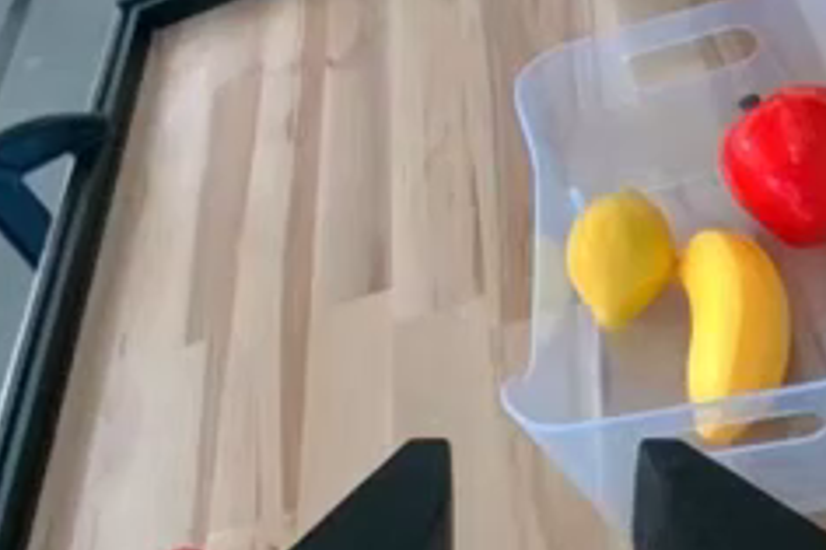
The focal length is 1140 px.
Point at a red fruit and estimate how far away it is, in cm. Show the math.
Location: (796, 162)
Endpoints: (798, 85), (798, 246)
Apparent size = 246 − 85 = 161 px
True size ≈ 6.3 cm
Depth = focal length × true size ÷ apparent size = 1140 × 6.3 ÷ 161 = 44.6 cm
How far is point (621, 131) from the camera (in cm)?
55.1
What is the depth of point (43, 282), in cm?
65.5
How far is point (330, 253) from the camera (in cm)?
59.2
